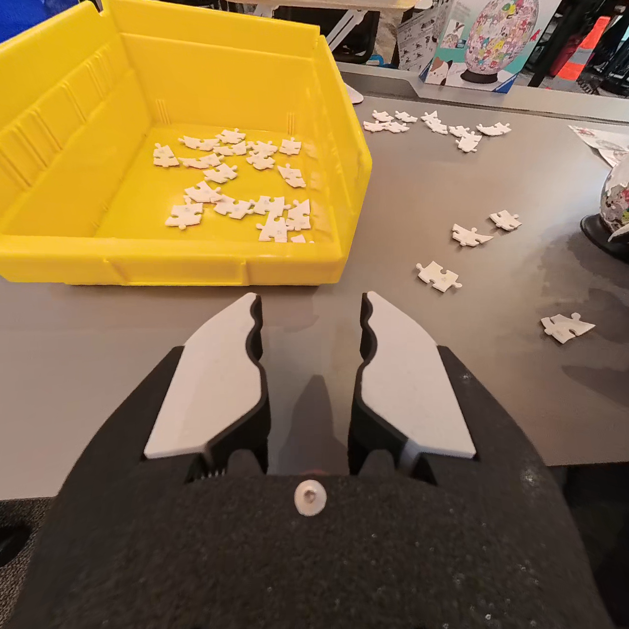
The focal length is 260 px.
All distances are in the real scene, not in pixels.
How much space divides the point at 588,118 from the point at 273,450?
2.782ft

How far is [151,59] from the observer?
0.29 meters

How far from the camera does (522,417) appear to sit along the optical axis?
0.17m

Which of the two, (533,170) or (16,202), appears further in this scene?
(533,170)

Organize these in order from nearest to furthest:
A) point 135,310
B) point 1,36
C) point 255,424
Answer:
point 255,424, point 135,310, point 1,36

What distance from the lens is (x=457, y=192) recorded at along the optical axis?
323 millimetres

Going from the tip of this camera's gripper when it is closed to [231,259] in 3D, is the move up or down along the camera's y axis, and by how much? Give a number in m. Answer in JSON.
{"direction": "up", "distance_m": 0.023}

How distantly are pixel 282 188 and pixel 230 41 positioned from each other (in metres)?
0.17

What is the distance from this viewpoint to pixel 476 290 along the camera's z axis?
235 millimetres

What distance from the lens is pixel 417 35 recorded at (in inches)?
71.70

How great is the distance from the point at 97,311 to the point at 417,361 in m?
0.21

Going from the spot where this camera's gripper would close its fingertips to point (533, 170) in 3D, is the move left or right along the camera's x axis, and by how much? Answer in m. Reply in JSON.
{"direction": "right", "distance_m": 0.314}

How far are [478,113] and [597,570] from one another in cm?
63.1

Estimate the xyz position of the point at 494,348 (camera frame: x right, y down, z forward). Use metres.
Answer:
(0.138, 0.026, 0.202)

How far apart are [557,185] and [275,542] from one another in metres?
0.51

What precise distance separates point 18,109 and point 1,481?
0.701ft

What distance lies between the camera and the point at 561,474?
0.20m

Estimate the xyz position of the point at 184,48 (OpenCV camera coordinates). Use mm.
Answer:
(-139, -284, 282)

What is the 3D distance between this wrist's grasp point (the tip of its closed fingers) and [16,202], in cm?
19.0

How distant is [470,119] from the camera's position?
46.2 cm

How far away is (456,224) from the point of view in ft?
0.94

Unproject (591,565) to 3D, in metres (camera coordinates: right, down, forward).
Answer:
(0.201, 0.182, 0.192)

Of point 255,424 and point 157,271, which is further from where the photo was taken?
point 157,271

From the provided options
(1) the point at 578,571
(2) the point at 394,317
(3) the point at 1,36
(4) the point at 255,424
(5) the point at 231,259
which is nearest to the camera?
(1) the point at 578,571

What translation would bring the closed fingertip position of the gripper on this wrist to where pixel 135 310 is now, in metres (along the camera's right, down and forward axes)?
(-0.126, 0.007, 0.045)

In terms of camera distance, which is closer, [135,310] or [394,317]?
[394,317]

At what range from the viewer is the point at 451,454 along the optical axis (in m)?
0.06
